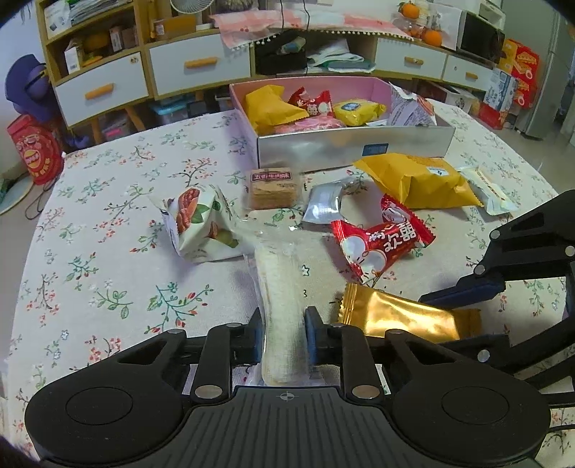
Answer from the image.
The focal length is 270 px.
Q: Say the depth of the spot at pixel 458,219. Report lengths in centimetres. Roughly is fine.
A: roughly 22 cm
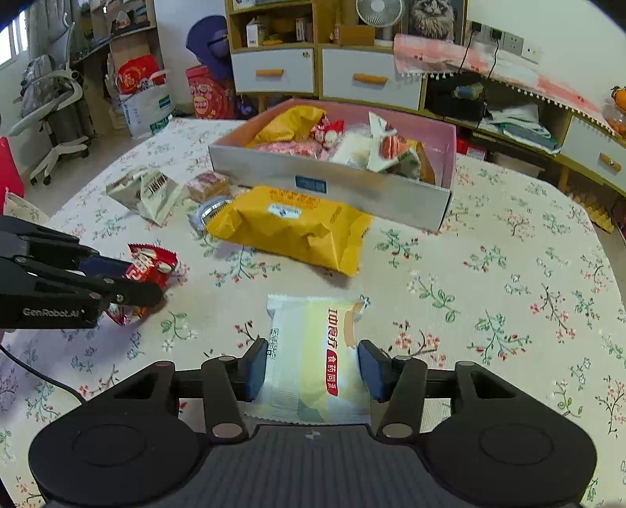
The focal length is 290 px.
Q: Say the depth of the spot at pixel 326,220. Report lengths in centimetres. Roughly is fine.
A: roughly 20 cm
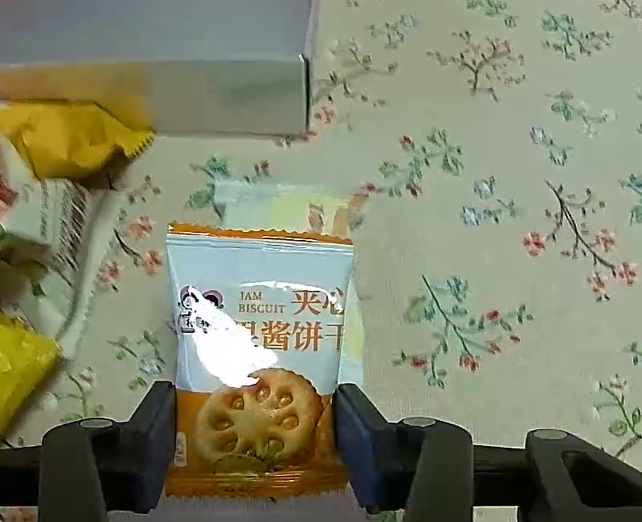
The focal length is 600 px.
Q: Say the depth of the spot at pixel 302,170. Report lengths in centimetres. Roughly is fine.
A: roughly 26 cm
